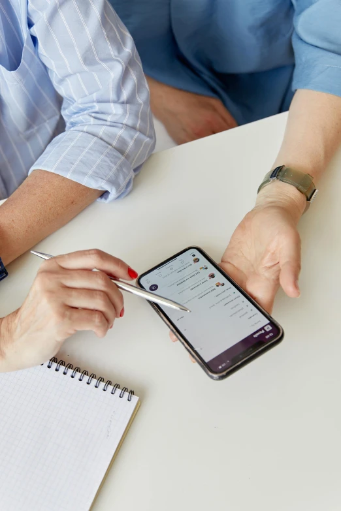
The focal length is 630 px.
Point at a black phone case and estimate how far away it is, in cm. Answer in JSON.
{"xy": [185, 341], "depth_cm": 51.5}
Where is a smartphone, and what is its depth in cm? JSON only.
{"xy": [210, 313], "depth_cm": 53.0}
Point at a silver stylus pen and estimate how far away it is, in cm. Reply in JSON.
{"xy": [132, 289], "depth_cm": 52.9}
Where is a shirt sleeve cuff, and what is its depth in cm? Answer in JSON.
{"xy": [89, 164], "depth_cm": 60.3}
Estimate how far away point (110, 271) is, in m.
0.53
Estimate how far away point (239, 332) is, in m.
0.52
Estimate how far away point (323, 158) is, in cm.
63.1
